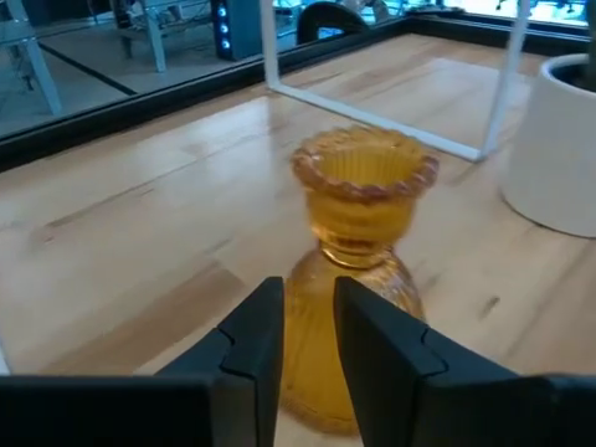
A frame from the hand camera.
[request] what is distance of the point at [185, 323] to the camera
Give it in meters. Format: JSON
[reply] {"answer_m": 0.189}
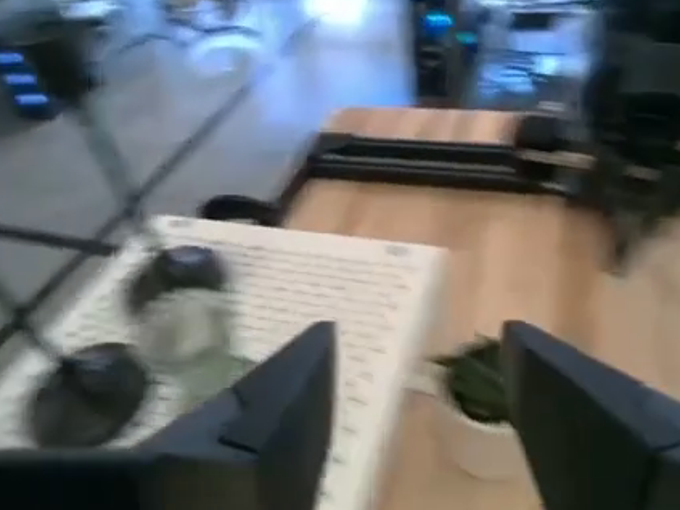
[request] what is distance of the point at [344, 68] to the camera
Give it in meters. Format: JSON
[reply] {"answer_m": 3.122}
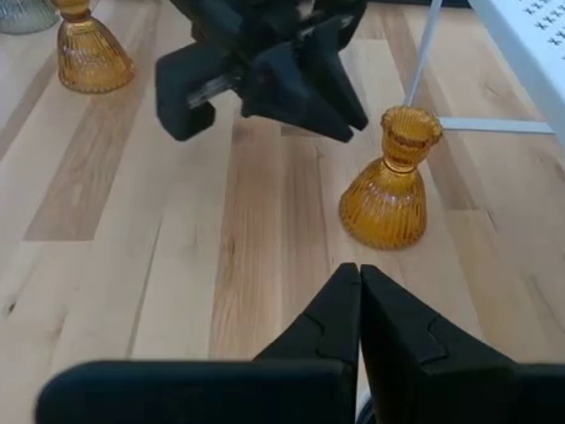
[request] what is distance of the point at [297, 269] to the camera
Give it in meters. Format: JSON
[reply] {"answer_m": 0.274}
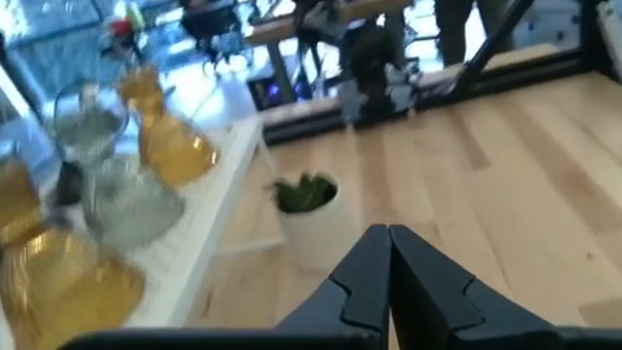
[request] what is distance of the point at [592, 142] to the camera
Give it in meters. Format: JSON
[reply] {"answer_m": 0.509}
